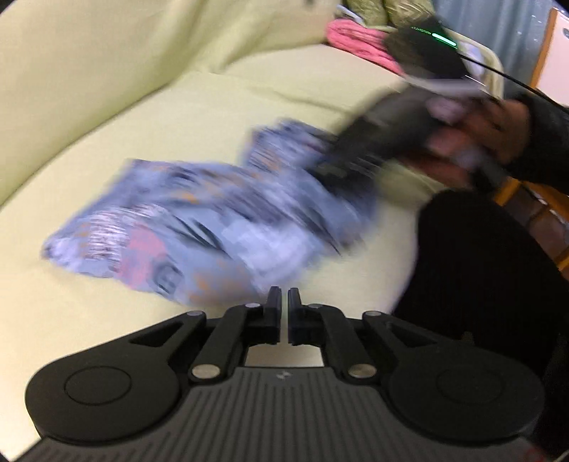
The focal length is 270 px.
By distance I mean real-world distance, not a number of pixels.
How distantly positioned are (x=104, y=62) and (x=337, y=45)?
1.950 feet

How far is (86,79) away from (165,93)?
184 mm

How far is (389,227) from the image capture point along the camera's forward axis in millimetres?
278

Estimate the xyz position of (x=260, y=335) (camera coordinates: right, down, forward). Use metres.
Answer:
(-0.010, 0.039, 0.099)

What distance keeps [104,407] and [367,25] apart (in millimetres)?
862

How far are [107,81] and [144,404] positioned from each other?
18.76 inches

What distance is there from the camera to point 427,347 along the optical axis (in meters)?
0.067

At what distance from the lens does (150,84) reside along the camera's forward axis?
38.4 centimetres

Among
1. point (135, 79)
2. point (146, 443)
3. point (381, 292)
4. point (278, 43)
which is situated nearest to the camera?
point (146, 443)

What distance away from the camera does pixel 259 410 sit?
0.049 meters

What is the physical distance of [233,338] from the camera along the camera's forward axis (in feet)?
0.257

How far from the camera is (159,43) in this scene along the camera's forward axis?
1.104ft

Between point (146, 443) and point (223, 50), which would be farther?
point (223, 50)

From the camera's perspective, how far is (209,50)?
1.402ft

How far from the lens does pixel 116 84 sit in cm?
32.6

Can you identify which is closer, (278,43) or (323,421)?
(323,421)

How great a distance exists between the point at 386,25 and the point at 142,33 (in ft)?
2.107

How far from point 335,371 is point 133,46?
0.505 metres

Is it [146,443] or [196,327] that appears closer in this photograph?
[146,443]

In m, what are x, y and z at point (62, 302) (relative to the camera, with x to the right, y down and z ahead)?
(-0.244, 0.071, 0.205)

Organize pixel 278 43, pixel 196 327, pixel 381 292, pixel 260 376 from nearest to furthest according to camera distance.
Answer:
pixel 260 376, pixel 196 327, pixel 381 292, pixel 278 43

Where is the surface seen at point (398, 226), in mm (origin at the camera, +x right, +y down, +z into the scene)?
(124, -11, 279)

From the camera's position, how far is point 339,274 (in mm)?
240
